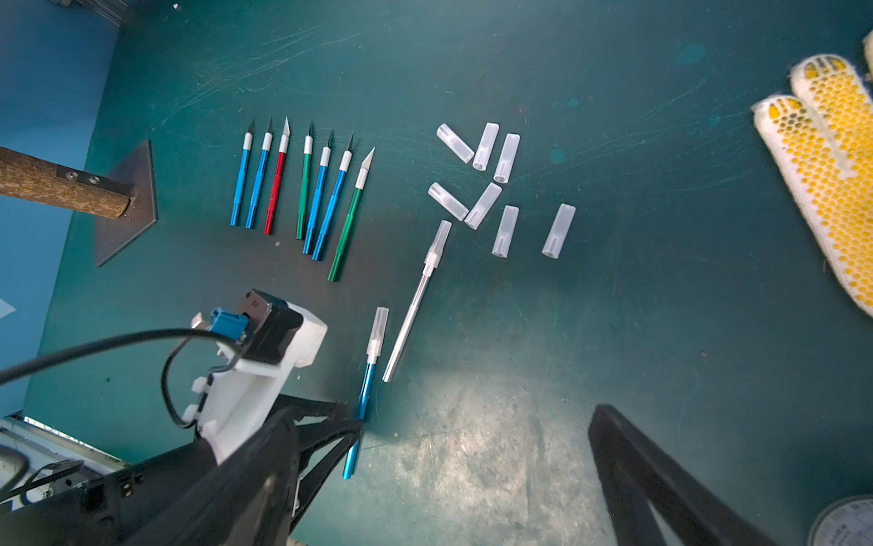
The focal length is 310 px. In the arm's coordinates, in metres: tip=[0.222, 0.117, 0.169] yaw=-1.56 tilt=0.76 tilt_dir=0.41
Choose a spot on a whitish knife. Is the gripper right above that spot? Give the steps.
Whitish knife: pixel (411, 312)
Where the gripper would land: (509, 371)
Offset right in the picture ≈ -0.085 m
Offset up in the picture ≈ 0.045 m
Picture right, in the arm's axes = (cos(yaw), sin(yaw)) = (cos(-1.56), sin(-1.56)) = (0.011, -1.000)
Picture up, in the arm's axes = (-sin(yaw), cos(yaw)) = (1.000, 0.011)
Move = offset right × picture right + offset up × picture up = -0.085 × (0.011, -1.000) + 0.045 × (1.000, 0.011) = (0.044, 0.085) m
Goal = tip + move = (0.222, 0.117) + (0.044, 0.085) = (0.266, 0.202) m
Length of the move = √(0.044² + 0.085²) = 0.096 m
Lined up (within 0.02 m)? 0.096 ≥ 0.02, so no
